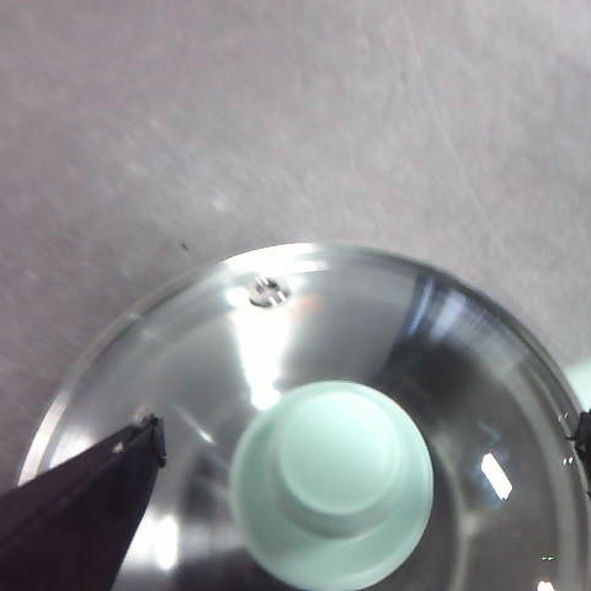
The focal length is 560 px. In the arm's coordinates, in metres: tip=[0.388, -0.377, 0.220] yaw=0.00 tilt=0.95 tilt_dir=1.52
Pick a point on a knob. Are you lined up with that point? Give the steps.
Knob: pixel (333, 480)
Where the gripper would land if lowered vertically: (377, 430)
Error right in the image ≈ -0.009 m
Error up in the image ≈ -0.011 m
Image right, in the arm's axes = (cos(yaw), sin(yaw)) = (cos(0.00), sin(0.00)) = (1.000, 0.000)
Image up, in the arm's axes = (-sin(yaw), cos(yaw)) = (0.000, 1.000)
Move = error right × image right + error up × image up = -0.009 × (1.000, 0.000) + (-0.011) × (0.000, 1.000) = (-0.009, -0.011) m
Target = tip + move = (0.388, -0.377) + (-0.009, -0.011) = (0.379, -0.388) m
Distance to move = √((-0.009)² + (-0.011)²) = 0.014 m
Lined up (within 0.02 m)? 0.014 < 0.02, so yes
